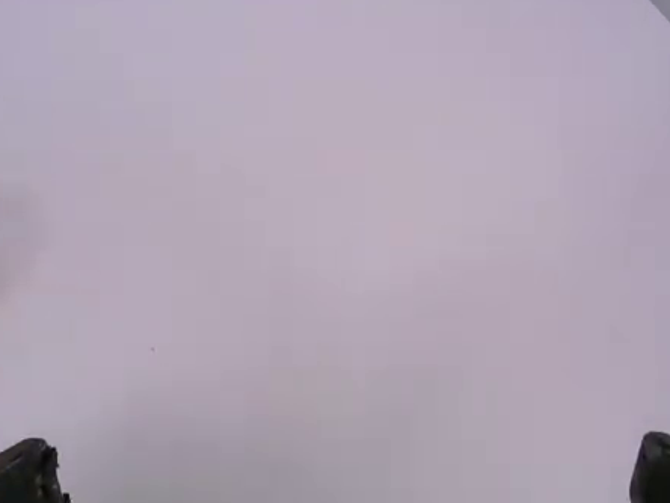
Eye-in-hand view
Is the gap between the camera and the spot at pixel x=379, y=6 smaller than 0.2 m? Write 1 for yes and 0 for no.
0
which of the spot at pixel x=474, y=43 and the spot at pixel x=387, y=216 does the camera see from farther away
spot at pixel x=474, y=43
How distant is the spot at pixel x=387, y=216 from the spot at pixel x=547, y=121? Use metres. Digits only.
0.11
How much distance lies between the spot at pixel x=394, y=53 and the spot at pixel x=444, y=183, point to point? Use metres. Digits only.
0.07
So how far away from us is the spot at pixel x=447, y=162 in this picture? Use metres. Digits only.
0.29
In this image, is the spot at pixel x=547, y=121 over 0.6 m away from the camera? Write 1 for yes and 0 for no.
0
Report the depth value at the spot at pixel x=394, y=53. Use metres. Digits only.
0.30
